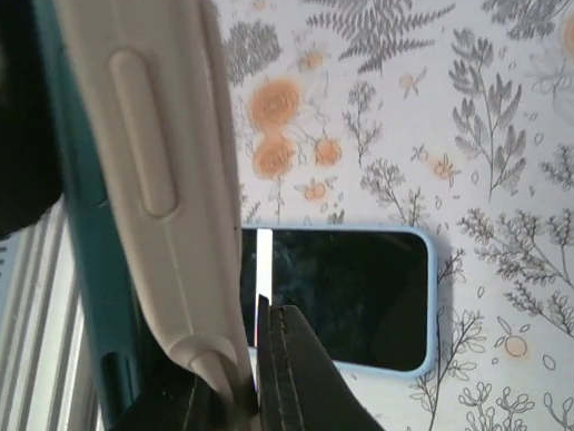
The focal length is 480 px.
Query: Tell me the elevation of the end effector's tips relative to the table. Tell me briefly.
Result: The tips are 0.180 m up.
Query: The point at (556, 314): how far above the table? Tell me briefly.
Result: Its height is 0.000 m.
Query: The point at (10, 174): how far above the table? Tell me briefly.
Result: Its height is 0.239 m.
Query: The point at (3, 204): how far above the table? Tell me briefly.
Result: Its height is 0.239 m.
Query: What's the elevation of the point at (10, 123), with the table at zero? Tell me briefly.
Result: Its height is 0.241 m.
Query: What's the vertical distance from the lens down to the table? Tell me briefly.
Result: It's 0.270 m up.
